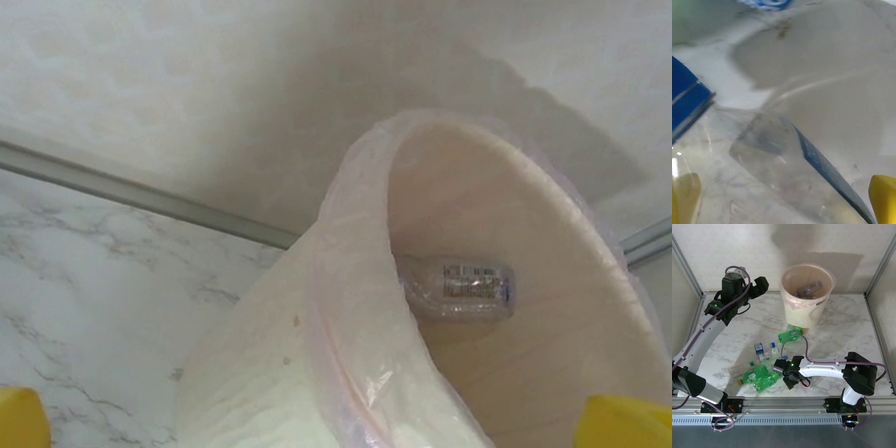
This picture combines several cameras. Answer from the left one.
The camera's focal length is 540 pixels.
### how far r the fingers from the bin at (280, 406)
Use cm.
approx 23.3 cm

